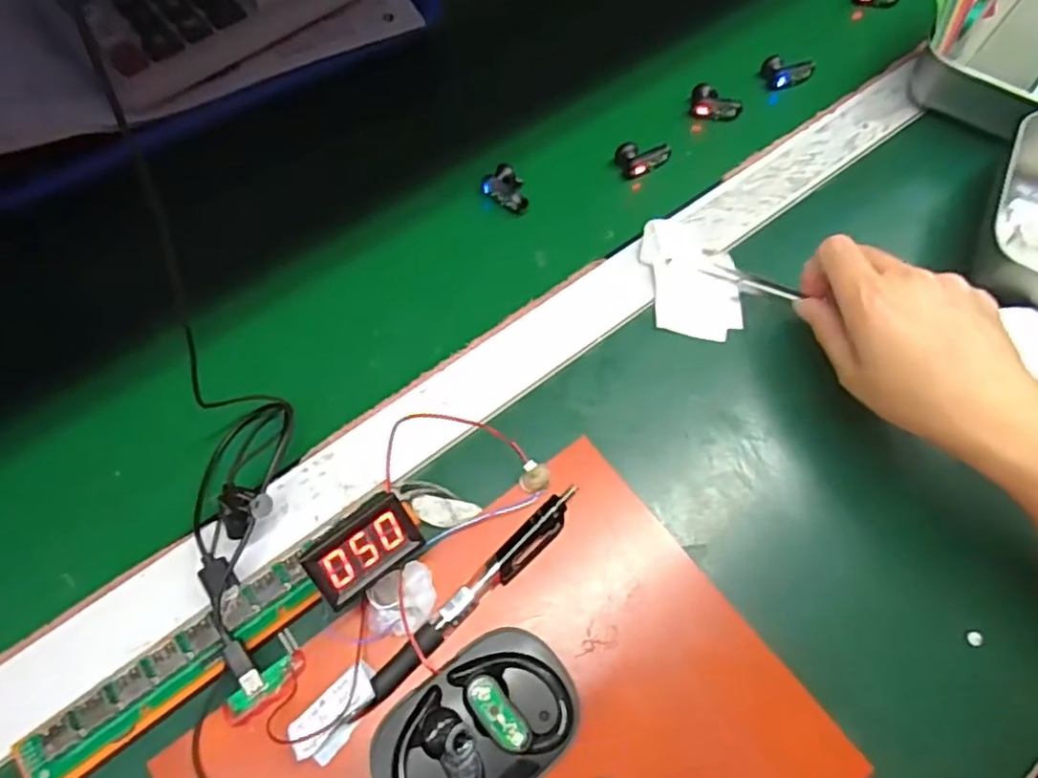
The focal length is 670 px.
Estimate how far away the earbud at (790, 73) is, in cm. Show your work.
Endpoints: (759, 71), (814, 71)
Real span ≈ 4.1 cm
Span in pixels = 814 − 759 = 55 px
Depth = focal length × real span ÷ span in pixels = 670 × 4.1 ÷ 55 = 49.9 cm
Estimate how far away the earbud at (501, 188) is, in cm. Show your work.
Endpoints: (489, 174), (522, 214)
Real span ≈ 3.4 cm
Span in pixels = √((522 − 489)² + (214 − 174)²) = 52 px
Depth = focal length × real span ÷ span in pixels = 670 × 3.4 ÷ 52 = 43.8 cm
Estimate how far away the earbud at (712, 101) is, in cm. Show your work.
Endpoints: (689, 105), (742, 105)
Real span ≈ 3.8 cm
Span in pixels = 742 − 689 = 53 px
Depth = focal length × real span ÷ span in pixels = 670 × 3.8 ÷ 53 = 48.0 cm
